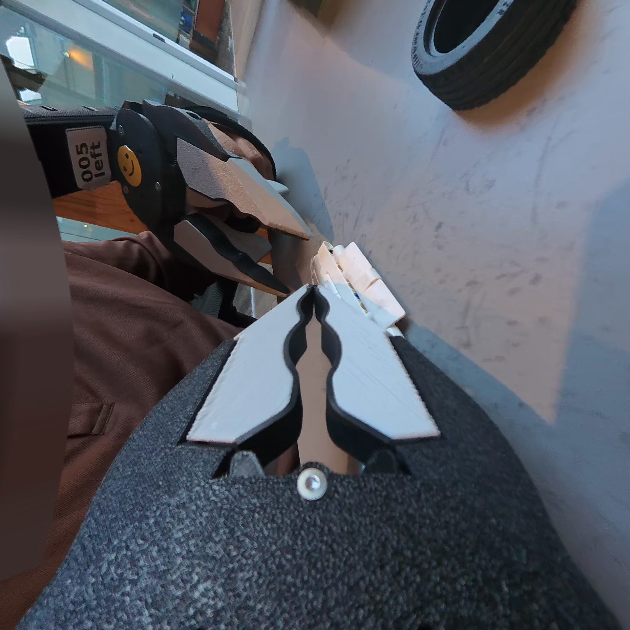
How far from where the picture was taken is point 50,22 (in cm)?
273.8

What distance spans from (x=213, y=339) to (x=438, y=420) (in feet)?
0.944

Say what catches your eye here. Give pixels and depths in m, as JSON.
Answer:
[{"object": "assembly", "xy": [358, 279], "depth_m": 0.137}, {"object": "larger tyre", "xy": [494, 51], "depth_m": 0.079}]

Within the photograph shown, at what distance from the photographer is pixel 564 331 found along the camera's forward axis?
0.072 m

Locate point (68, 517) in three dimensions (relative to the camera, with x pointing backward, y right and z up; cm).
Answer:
(-19.0, -17.7, -14.6)

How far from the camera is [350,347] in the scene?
92mm

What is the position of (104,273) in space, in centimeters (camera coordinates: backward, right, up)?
(-31.7, -25.3, 5.0)

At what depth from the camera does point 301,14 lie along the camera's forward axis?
0.840ft

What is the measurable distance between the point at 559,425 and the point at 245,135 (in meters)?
0.259

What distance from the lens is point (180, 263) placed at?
1.364 feet

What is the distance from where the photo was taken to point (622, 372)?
0.062m

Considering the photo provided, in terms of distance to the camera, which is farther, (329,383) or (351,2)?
(351,2)

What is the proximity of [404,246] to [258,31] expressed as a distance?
49.7cm

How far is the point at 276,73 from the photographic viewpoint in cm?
30.5

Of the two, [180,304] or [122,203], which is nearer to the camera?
[180,304]

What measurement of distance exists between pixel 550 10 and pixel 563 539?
0.143 meters

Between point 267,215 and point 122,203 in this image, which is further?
point 122,203

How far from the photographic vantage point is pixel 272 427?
0.219ft
